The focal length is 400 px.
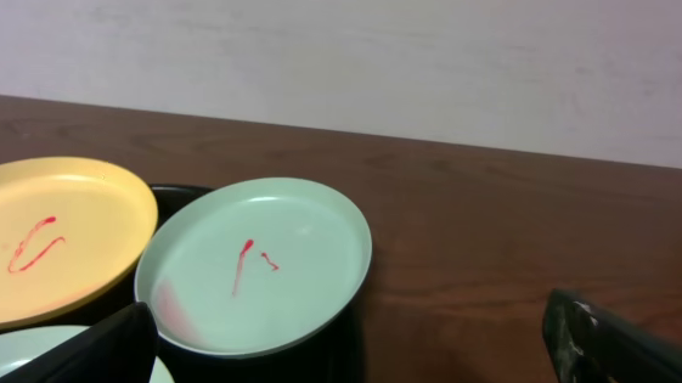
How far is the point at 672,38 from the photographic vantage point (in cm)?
50.6

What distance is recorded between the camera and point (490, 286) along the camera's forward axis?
0.346 m

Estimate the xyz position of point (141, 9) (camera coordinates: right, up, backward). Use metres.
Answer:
(-0.277, 0.253, -0.537)

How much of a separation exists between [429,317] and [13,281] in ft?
1.036

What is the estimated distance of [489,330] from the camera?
0.305 metres

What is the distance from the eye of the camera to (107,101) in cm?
62.1

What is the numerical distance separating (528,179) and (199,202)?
0.412 m

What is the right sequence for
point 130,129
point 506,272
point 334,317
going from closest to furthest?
point 334,317 → point 506,272 → point 130,129

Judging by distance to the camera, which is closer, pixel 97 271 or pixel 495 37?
pixel 97 271

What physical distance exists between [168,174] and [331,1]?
30.1 centimetres

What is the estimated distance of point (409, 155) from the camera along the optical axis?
21.83 inches

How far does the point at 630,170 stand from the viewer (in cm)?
56.9

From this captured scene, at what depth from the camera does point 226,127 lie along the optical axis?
0.585 m

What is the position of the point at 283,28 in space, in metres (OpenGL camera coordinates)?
(-0.078, 0.223, -0.534)

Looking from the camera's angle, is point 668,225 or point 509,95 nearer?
point 668,225

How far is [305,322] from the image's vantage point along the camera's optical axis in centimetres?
27.3

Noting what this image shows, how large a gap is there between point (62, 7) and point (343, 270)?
56.8 centimetres

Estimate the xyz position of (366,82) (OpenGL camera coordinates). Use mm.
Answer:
(37, 157, -564)

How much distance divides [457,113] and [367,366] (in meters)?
0.424

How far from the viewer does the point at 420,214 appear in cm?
43.1

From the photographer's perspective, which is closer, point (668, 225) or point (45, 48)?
point (668, 225)

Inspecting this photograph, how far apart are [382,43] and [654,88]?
38.2 cm

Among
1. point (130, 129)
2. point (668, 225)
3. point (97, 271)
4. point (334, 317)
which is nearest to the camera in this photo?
point (334, 317)
